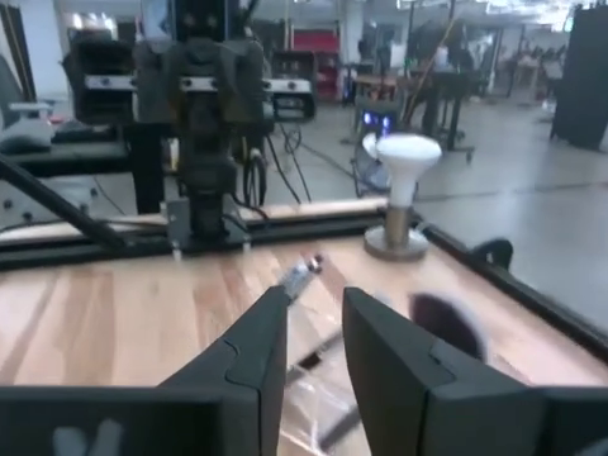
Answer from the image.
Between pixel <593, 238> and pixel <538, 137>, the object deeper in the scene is pixel <538, 137>.
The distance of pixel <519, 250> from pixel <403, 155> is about 2.40 m.
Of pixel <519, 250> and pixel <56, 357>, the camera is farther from pixel <519, 250>.
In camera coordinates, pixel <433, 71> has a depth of 4.34 m.
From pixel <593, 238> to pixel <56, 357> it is 3.25 m.
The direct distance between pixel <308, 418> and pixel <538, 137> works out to 6.04 m.
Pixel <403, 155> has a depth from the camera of 0.58 m.
